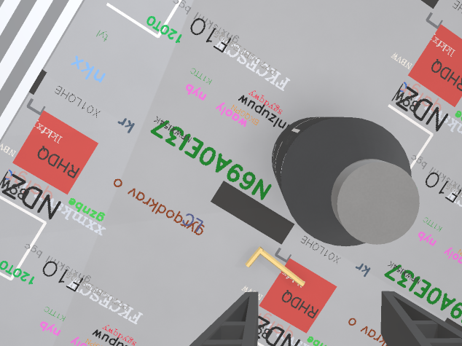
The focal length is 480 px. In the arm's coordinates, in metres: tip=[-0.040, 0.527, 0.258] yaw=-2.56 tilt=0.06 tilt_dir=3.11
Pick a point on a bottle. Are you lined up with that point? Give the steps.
Bottle: at (358, 191)
Spot straight below the gripper: (278, 194)
Offset right in the picture ≈ 0.018 m
Offset up in the picture ≈ 0.030 m
Picture right, in the arm's axes = (cos(yaw), sin(yaw)) = (cos(-2.56), sin(-2.56)) = (-0.836, -0.549)
Picture up, in the arm's axes = (-sin(yaw), cos(yaw)) = (0.549, -0.836)
Move = offset right × picture right + offset up × picture up = 0.018 × (-0.836, -0.549) + 0.030 × (0.549, -0.836) = (0.001, -0.035) m
Goal = tip + move = (-0.040, 0.527) + (0.001, -0.035) = (-0.039, 0.492) m
Length of the move = √(0.001² + (-0.035)²) = 0.035 m
Lined up (within 0.02 m)? 0.035 ≥ 0.02, so no
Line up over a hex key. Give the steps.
Hex key: at (275, 263)
Spot straight below the gripper: (278, 194)
Offset right in the picture ≈ -0.002 m
Offset up in the picture ≈ -0.051 m
Picture right, in the arm's axes = (cos(yaw), sin(yaw)) = (cos(-2.56), sin(-2.56)) = (-0.836, -0.549)
Picture up, in the arm's axes = (-sin(yaw), cos(yaw)) = (0.549, -0.836)
Move = offset right × picture right + offset up × picture up = -0.002 × (-0.836, -0.549) + (-0.051) × (0.549, -0.836) = (-0.026, 0.044) m
Goal = tip + move = (-0.040, 0.527) + (-0.026, 0.044) = (-0.066, 0.571) m
Length of the move = √((-0.026)² + 0.044²) = 0.051 m
Lined up to begin with (within 0.02 m)? 0.051 ≥ 0.02, so no
